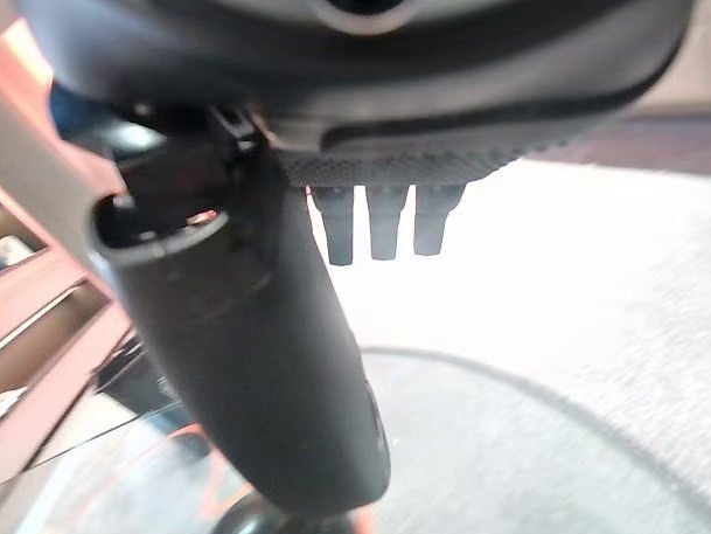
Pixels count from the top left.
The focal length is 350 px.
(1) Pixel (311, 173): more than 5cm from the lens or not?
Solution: Yes
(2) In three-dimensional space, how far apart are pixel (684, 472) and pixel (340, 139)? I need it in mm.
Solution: Roughly 477mm.
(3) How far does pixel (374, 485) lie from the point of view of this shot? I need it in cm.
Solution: Close to 9.3cm.
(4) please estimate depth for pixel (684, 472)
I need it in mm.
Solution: The depth is 330mm.
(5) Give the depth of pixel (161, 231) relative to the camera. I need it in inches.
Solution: 2.4in.
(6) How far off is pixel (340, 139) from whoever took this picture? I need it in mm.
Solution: It's about 57mm away.
